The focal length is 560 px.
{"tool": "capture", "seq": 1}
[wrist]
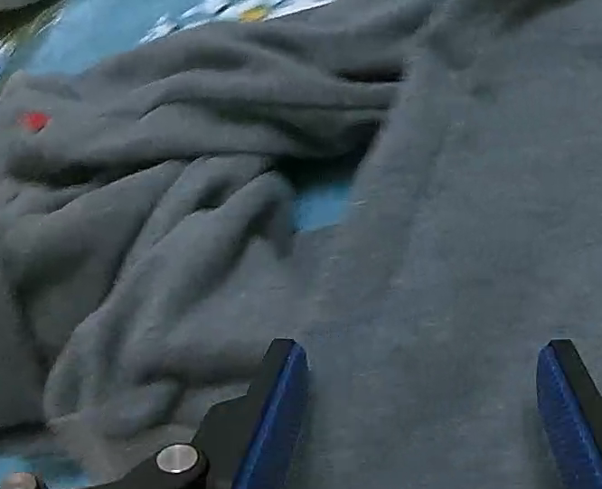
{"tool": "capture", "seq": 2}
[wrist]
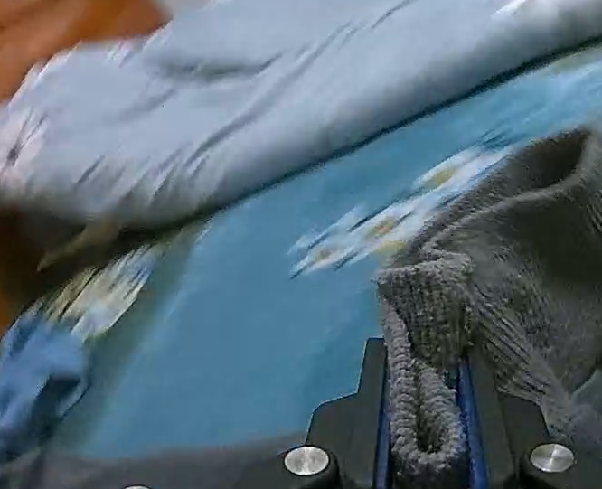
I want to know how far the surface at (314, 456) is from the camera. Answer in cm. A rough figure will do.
8 cm

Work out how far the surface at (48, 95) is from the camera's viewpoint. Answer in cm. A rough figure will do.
98 cm

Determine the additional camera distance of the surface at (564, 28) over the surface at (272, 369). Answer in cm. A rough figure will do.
8 cm

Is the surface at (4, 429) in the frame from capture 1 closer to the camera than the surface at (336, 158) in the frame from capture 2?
yes

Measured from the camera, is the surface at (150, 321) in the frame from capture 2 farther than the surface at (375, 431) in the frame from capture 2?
yes

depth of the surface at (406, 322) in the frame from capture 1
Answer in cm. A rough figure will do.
16 cm

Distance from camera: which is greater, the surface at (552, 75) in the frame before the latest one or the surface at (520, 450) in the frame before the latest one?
the surface at (552, 75) in the frame before the latest one

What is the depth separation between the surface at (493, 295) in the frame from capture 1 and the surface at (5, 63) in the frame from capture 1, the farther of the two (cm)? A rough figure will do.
40 cm

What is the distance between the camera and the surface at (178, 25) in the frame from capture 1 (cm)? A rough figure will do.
38 cm

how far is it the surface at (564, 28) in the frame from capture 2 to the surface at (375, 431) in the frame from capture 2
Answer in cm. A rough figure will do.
62 cm

